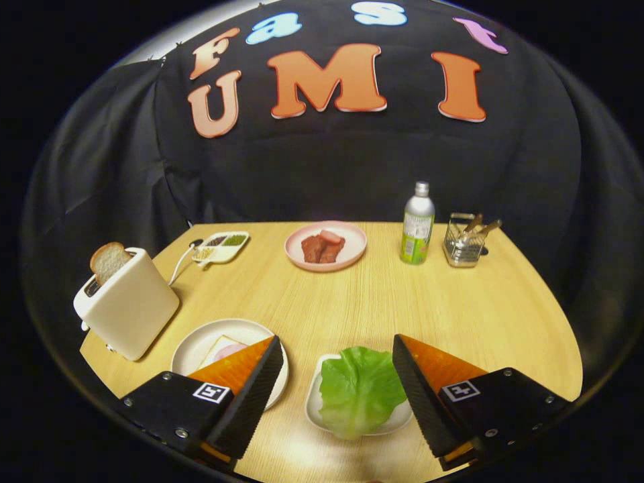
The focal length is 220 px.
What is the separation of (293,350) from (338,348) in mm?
71

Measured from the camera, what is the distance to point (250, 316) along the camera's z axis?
15.07 inches

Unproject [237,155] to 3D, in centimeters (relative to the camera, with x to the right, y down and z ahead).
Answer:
(-33.6, -38.6, 75.7)

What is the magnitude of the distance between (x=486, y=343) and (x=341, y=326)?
251mm

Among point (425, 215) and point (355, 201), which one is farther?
point (355, 201)

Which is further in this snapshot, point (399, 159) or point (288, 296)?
point (399, 159)

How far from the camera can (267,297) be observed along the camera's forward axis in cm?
42.8

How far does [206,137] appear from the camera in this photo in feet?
2.443

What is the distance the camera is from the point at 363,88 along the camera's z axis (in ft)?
1.595

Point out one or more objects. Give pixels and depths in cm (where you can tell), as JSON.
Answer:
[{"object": "white plate", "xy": [199, 342], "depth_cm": 30.5}, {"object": "small white tray", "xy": [314, 402], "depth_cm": 20.9}, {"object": "green lettuce leaf", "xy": [359, 389]}, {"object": "green bottle", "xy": [418, 225], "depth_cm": 39.2}, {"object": "wire cutlery holder", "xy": [465, 240]}, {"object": "small divided dish", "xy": [220, 246], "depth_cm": 62.5}]

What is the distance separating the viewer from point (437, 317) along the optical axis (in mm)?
317

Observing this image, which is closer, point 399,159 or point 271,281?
point 271,281

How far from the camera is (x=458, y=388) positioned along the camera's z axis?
0.186ft

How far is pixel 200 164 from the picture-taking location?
843 mm

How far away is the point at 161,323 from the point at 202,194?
32.02 inches

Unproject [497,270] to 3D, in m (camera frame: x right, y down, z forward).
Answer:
(0.398, 0.071, 0.382)

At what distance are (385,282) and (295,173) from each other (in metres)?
0.529

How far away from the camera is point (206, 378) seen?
79 millimetres
